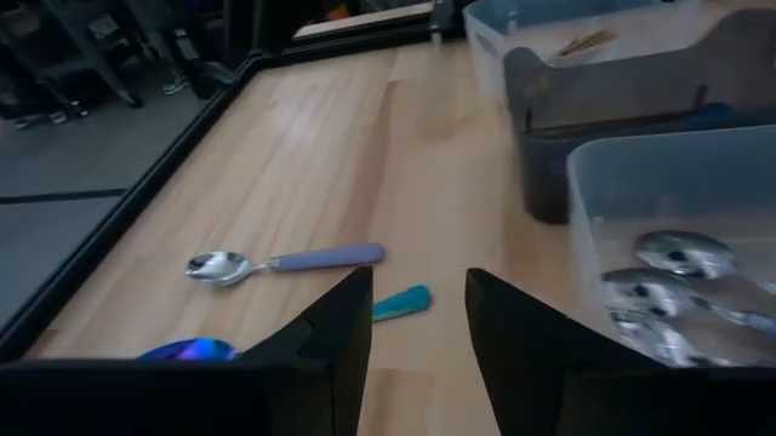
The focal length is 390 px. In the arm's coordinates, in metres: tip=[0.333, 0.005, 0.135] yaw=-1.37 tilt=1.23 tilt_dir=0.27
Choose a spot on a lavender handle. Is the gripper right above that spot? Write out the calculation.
Lavender handle: at (365, 253)
Where the gripper would land: below the picture
Offset right in the picture ≈ -0.057 m
Offset up in the picture ≈ 0.152 m
Picture right, in the arm's axes = (cos(yaw), sin(yaw)) = (cos(-1.37), sin(-1.37)) = (0.199, -0.980)
Picture up, in the arm's axes = (-sin(yaw), cos(yaw)) = (0.980, 0.199)
Move = offset right × picture right + offset up × picture up = -0.057 × (0.199, -0.980) + 0.152 × (0.980, 0.199) = (0.138, 0.086) m
Goal = tip + move = (0.333, 0.005) + (0.138, 0.086) = (0.471, 0.091) m
Length of the move = √(0.138² + 0.086²) = 0.163 m
Lined up (within 0.02 m)? 0.163 ≥ 0.02, so no
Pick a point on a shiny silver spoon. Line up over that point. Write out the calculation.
Shiny silver spoon: at (648, 291)
Where the gripper would land: below the picture
Offset right in the picture ≈ 0.122 m
Offset up in the picture ≈ 0.083 m
Picture right, in the arm's axes = (cos(yaw), sin(yaw)) = (cos(-1.37), sin(-1.37)) = (0.199, -0.980)
Picture up, in the arm's axes = (-sin(yaw), cos(yaw)) = (0.980, 0.199)
Move = offset right × picture right + offset up × picture up = 0.122 × (0.199, -0.980) + 0.083 × (0.980, 0.199) = (0.106, -0.103) m
Goal = tip + move = (0.333, 0.005) + (0.106, -0.103) = (0.439, -0.098) m
Length of the move = √(0.106² + (-0.103)²) = 0.148 m
Already lined up (within 0.02 m)? 0.148 ≥ 0.02, so no
